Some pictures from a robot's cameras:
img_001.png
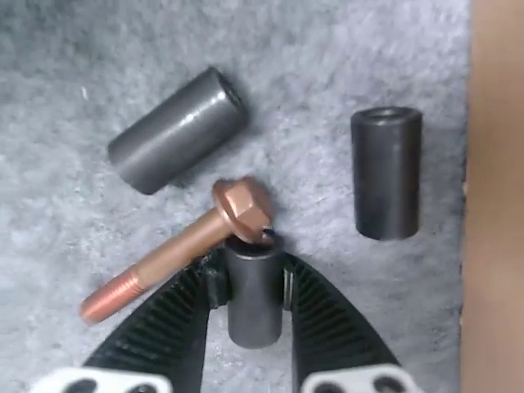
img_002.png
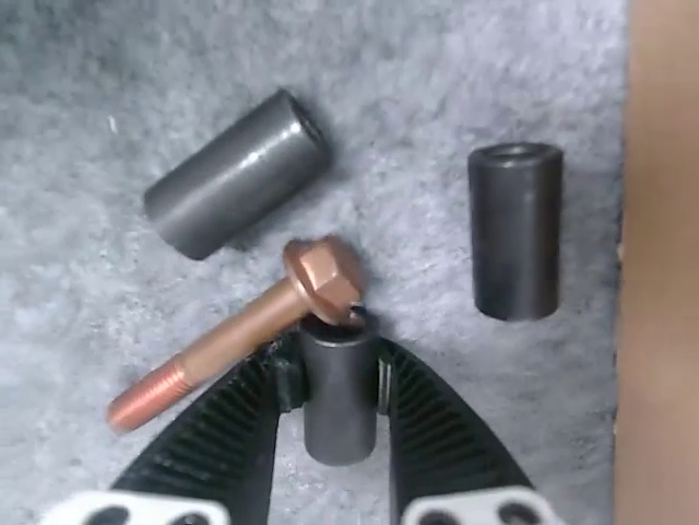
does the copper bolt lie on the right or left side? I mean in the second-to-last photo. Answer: left
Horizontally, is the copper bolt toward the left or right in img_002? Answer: left
